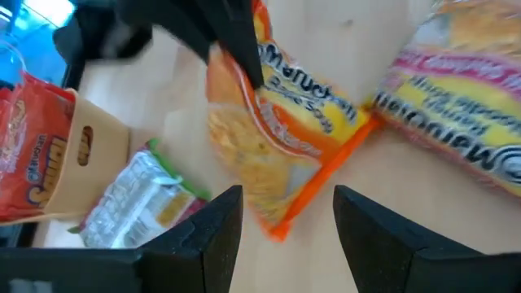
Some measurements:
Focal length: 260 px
How far do I shift left or right to line up with the orange Maruchan packet at (35, 118) in centimeters? Round it. Say it as you would aloud.
Twenty-three centimetres left
How far forward until the jaws are level with the orange-yellow Maruchan packet at (288, 127) in centimeters? Round it. Say it as you would aloud.
Five centimetres
Say the depth of the orange Maruchan packet at (35, 118). Give it in centimeters. Round it. Say it as you would aloud.
Twenty-five centimetres
